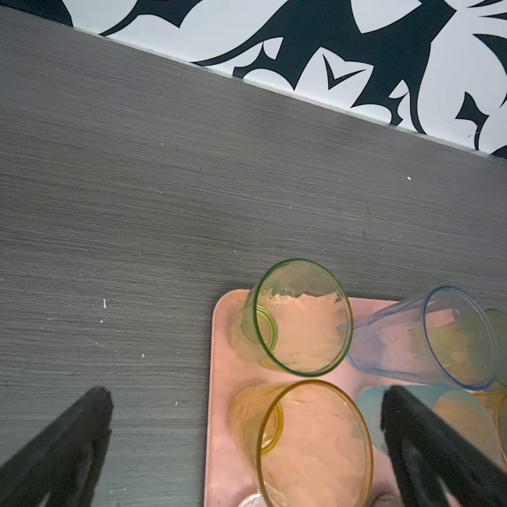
Please tell me the depth of the pink tray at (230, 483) as seen from the camera.
Answer:
28 centimeters
Is the gripper more to the left than the pink tray is?
Answer:
no
Please report the up or down distance, in the wrist camera image, between the gripper's pointing line and the pink tray.
Answer:
down by 24 centimeters
